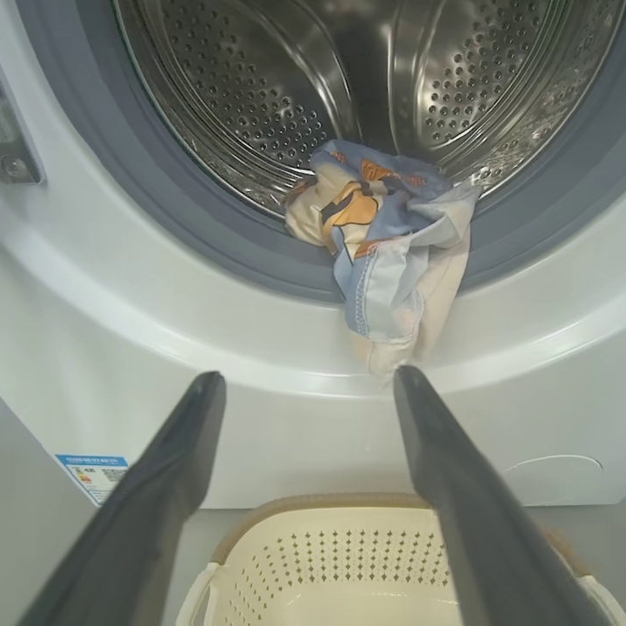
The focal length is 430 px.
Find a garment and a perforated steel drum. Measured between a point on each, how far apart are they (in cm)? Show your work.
Garment: pixel (375, 209), depth ~ 29.0 cm
Perforated steel drum: pixel (448, 81), depth ~ 54.7 cm
Gap in the image plane ~ 25.5 cm
Depth gap = 54.7 - 29.0 = 25.7 cm
Distance = sqrt(gap in the image plane**2 + depth gap**2) = sqrt(25.5**2 + 25.7**2) = 36.2 cm
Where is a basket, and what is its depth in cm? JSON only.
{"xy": [332, 559], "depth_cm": 39.4}
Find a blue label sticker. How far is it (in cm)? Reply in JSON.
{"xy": [96, 472], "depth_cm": 40.0}
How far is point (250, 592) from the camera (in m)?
0.358
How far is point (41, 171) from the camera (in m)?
0.231
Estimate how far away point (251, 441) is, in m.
0.370
